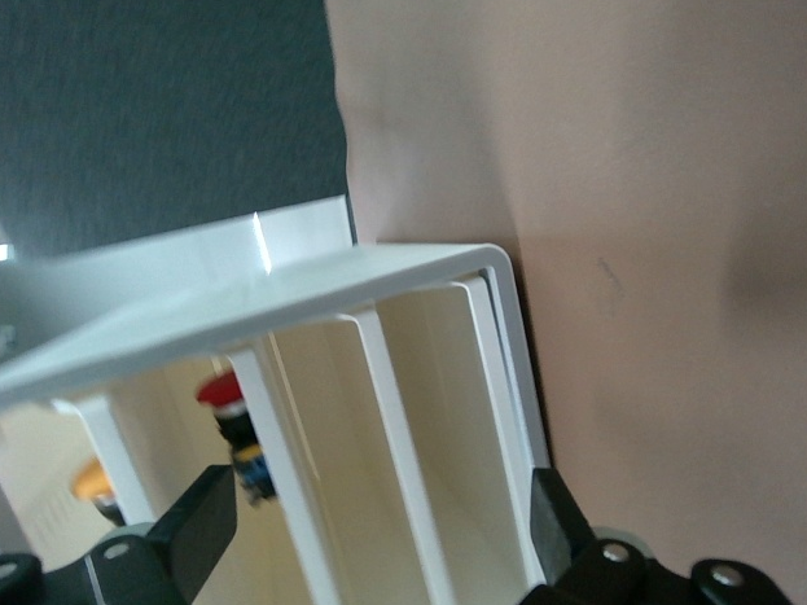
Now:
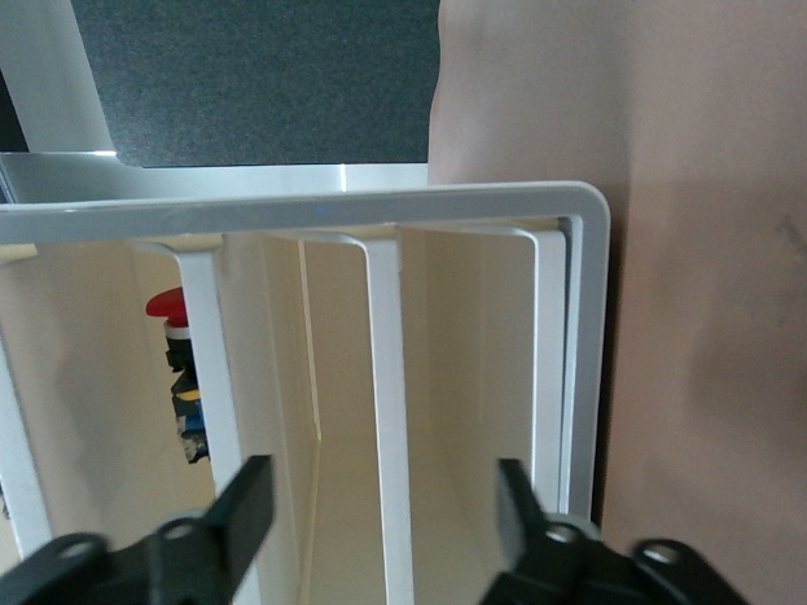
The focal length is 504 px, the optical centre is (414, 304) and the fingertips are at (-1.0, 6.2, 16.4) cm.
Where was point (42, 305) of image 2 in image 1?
[131, 414]
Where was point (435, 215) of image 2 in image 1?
[399, 286]
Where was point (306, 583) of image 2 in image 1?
[348, 589]
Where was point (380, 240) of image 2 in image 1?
[364, 312]
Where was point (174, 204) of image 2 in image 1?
[226, 320]
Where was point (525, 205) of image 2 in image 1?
[456, 267]
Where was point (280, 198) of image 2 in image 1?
[296, 302]
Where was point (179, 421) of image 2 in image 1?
[237, 476]
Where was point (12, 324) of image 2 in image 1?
[125, 432]
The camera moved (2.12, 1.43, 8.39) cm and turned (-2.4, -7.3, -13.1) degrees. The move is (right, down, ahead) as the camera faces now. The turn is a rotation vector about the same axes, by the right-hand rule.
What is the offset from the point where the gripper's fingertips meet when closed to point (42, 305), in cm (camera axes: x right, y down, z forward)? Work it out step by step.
In image 1: (131, 414)
Lens distortion: small
Corrected for the turn = (131, 414) rotated by (2.4, 7.3, 13.1) degrees = (197, 331)
Parallax in x = 197 - 42 = 155 px
Pixels from centre = 197 - 414 = -217 px
Depth = (focal length * move right - pixels from centre * move ahead) / parallax = (504 * 2.12 - (-217) * 8.39) / 155 = (1068.48 - (-1820.63)) / 155 = 2889.11 / 155 = 18.6 cm
Right of the camera ~ -13.9 cm
Down from the camera ~ 0.0 cm
Offset = (right, down, depth) - fingertips = (-13.9, 0.0, 18.6) - (-1.0, 6.2, 16.4) = (-12.9, -6.2, 2.2) cm
Is that point where the fingertips would close? no
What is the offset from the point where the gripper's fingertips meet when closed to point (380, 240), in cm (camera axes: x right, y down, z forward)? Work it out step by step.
In image 1: (364, 312)
Lens distortion: small
Corrected for the turn = (364, 312) rotated by (2.4, 7.3, 13.1) degrees = (430, 287)
Parallax in x = 430 - 380 = 50 px
Pixels from centre = 430 - 414 = 16 px
Depth = (focal length * move right - pixels from centre * move ahead) / parallax = (504 * 2.12 - 16 * 8.39) / 50 = (1068.48 - 134.24) / 50 = 934.24 / 50 = 18.7 cm
Right of the camera = (x - centre x) * depth / focal length = (380 - 414) * 18.7 / 504 = -1.3 cm
Down from the camera = (y - centre y) * depth / focal length = (240 - 304) * 18.7 / 504 = -2.4 cm
Offset = (right, down, depth) - fingertips = (-1.3, -2.4, 18.7) - (-1.0, 6.2, 16.4) = (-0.3, -8.6, 2.3) cm
Is that point where the fingertips would close? no
